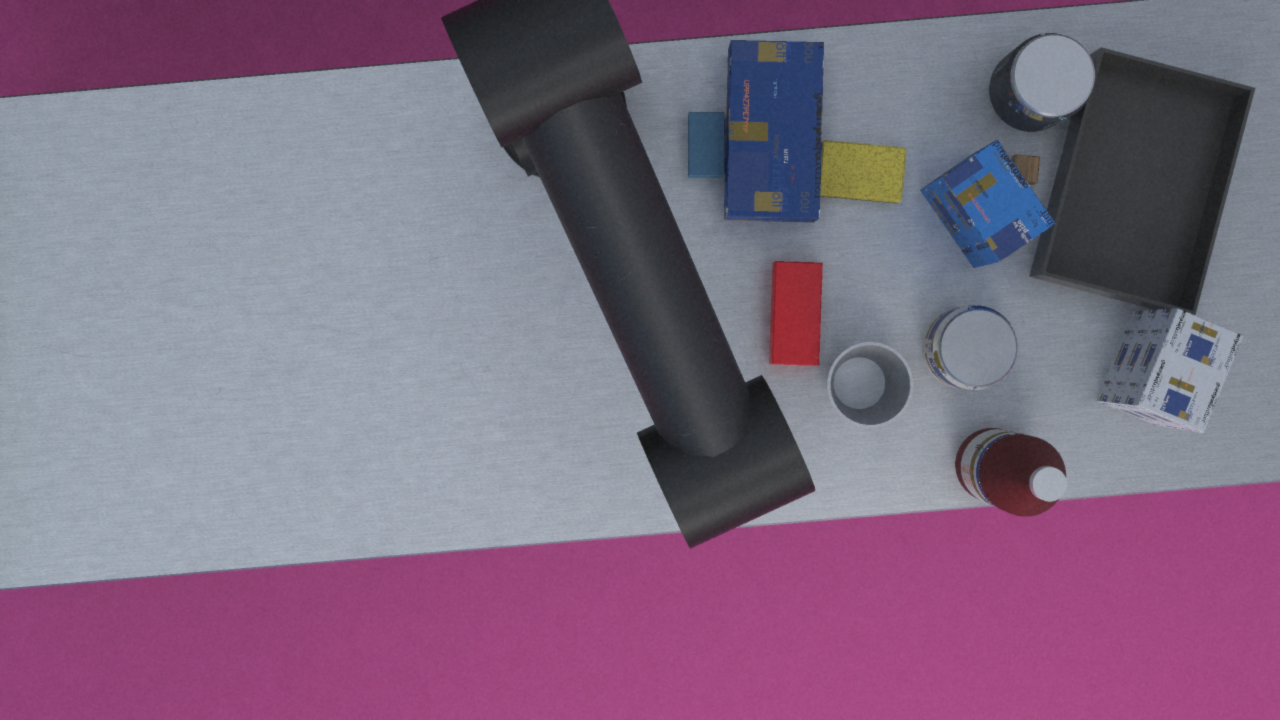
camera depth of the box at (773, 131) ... 2.05 m
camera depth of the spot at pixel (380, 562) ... 2.73 m
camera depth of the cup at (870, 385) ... 2.12 m
